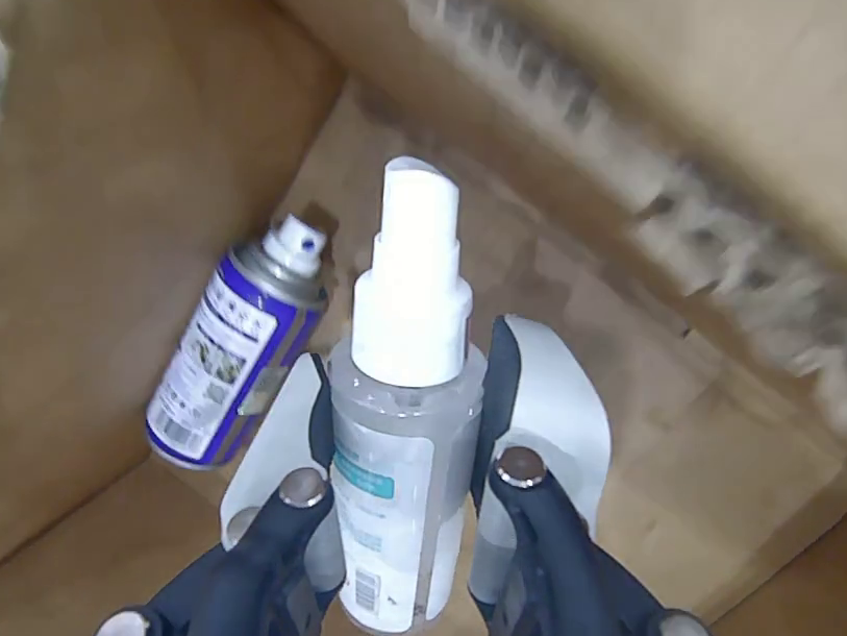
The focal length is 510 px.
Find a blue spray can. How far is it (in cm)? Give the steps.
Position in the image: (232, 357)
Edges: (175, 464), (306, 223)
Apparent size = sqrt((306 - 175)**2 + (464 - 223)**2) = 274 px
Real size ~ 11.7 cm
Depth = focal length * real size / apparent size = 510 * 11.7 / 274 = 21.8 cm
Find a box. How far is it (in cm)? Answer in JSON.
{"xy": [142, 130], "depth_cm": 11.8}
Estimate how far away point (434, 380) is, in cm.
10.8
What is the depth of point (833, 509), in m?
0.222
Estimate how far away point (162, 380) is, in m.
0.213
